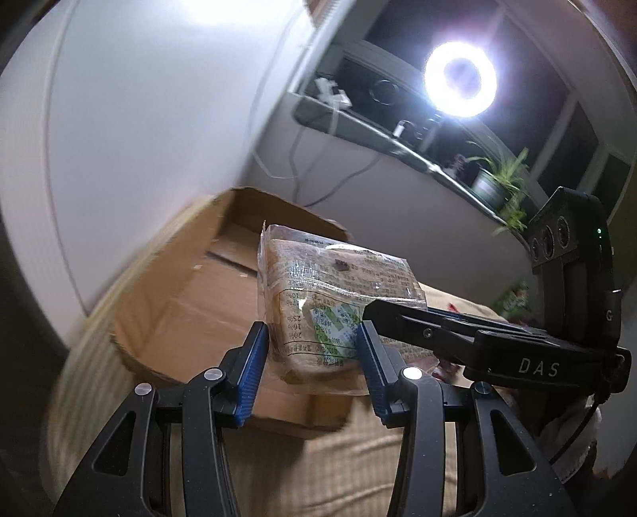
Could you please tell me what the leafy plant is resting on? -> The leafy plant is in a pot on the windowsill.
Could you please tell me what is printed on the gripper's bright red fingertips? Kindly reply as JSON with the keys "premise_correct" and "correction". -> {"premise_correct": false, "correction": "The gripper's fingertips are blue, not bright red."}
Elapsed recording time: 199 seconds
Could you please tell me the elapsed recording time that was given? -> 199 seconds
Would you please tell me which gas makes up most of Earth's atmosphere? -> Nitrogen
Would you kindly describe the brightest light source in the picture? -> The brightest light is a glowing white ring-shaped lamp in front of the dark window.
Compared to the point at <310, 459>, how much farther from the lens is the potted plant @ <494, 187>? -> 524 millimetres
